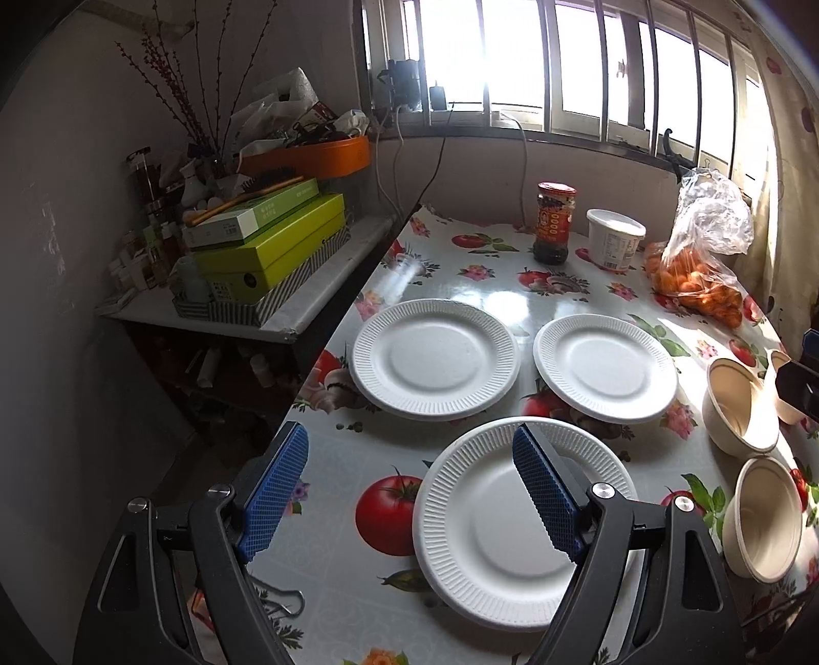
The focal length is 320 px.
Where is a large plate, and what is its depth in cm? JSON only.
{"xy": [430, 358], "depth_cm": 33.5}
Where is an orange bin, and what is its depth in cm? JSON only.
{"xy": [339, 158], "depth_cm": 54.3}
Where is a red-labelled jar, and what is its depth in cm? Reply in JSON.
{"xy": [556, 197], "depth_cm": 42.0}
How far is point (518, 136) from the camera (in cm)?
56.7
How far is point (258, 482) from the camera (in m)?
0.075
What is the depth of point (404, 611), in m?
0.153
